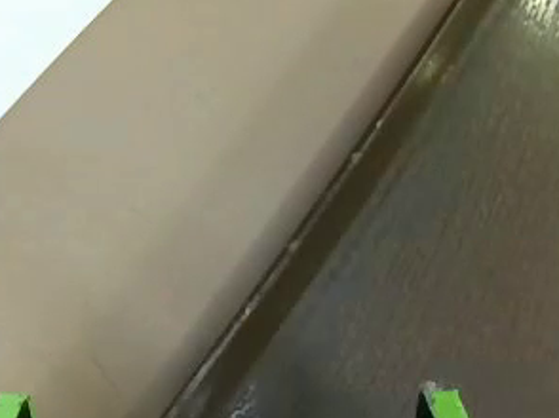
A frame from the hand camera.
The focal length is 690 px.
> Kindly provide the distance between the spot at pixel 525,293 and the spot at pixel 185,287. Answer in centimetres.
12.3 centimetres
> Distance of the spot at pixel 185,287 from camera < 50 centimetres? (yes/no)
Yes
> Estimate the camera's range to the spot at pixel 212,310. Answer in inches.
7.9 inches
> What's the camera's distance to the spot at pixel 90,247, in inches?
7.7 inches
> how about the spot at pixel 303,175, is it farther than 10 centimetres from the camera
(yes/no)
Yes
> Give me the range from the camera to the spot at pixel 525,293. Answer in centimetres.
23.9 centimetres
